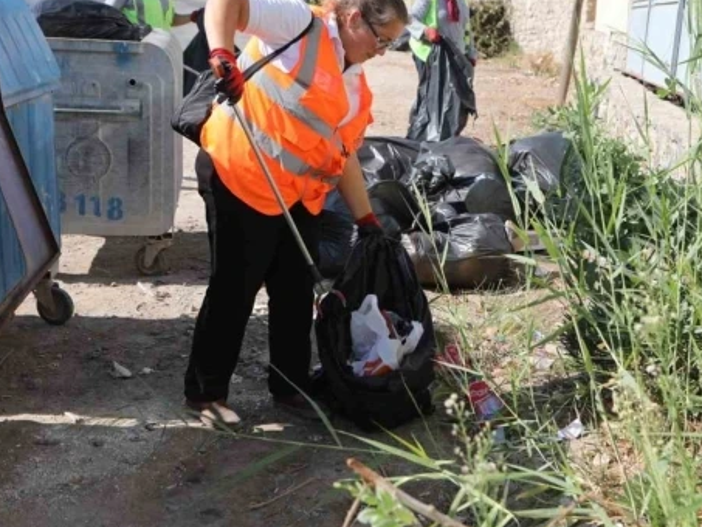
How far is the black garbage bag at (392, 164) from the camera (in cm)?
579.7
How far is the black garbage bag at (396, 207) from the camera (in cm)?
523.8
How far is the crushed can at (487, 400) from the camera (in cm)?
349.0
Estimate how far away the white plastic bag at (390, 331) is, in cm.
360.7
